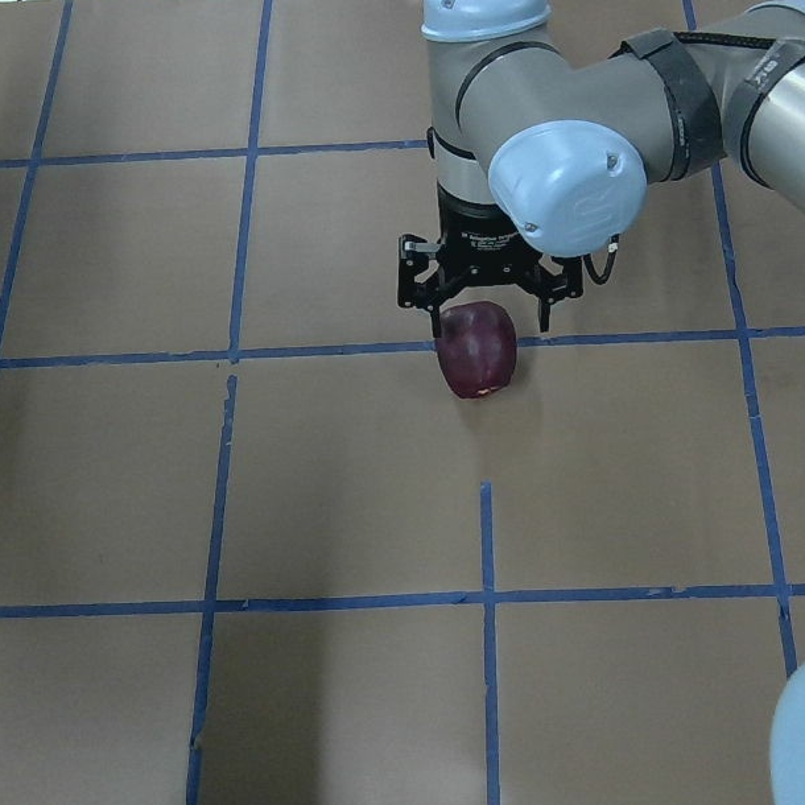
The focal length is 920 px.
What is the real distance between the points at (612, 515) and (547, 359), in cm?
15.9
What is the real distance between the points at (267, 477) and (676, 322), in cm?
41.0
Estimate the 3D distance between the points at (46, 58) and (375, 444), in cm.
62.0
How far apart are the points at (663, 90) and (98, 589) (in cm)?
62.9
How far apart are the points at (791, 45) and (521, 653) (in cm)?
51.4
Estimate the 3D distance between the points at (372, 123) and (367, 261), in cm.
17.1
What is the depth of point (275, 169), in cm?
98.6
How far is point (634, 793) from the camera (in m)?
0.71
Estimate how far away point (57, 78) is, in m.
1.05
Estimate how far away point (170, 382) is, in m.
0.89
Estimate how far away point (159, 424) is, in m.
0.87
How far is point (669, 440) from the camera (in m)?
0.84
